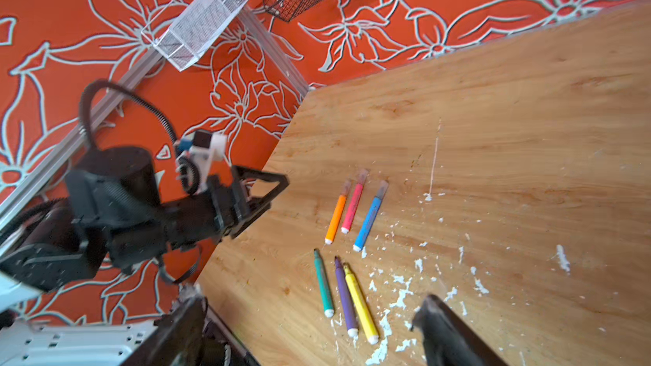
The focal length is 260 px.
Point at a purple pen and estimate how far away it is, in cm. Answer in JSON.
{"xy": [352, 331], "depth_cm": 37.9}
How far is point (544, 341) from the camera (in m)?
0.27
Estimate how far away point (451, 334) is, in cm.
7.5
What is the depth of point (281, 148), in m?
0.87
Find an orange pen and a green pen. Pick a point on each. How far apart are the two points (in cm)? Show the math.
Orange pen: at (347, 183), depth ≈ 57.2 cm
Green pen: at (319, 261), depth ≈ 49.1 cm
Offset across the image ≈ 14.5 cm
Depth offset = 57.2 − 49.1 = 8.1 cm
Total distance = √(offset across the image² + depth offset²) = √(14.5² + 8.1²) = 16.6 cm
